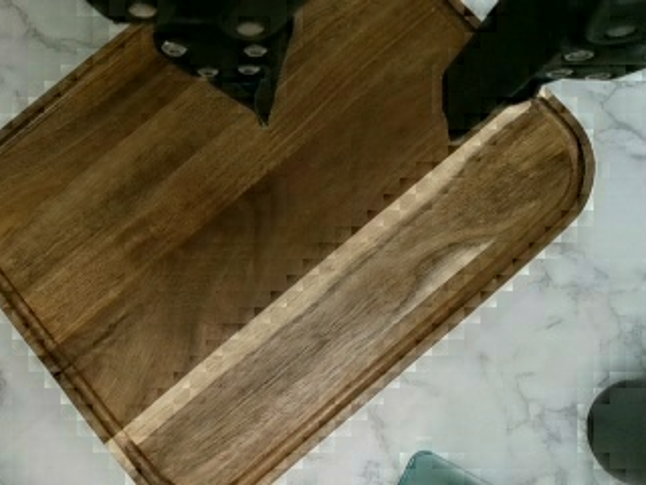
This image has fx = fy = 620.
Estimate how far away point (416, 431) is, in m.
0.425
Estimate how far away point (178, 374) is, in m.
0.422
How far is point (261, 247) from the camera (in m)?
0.434
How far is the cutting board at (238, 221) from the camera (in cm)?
43.8
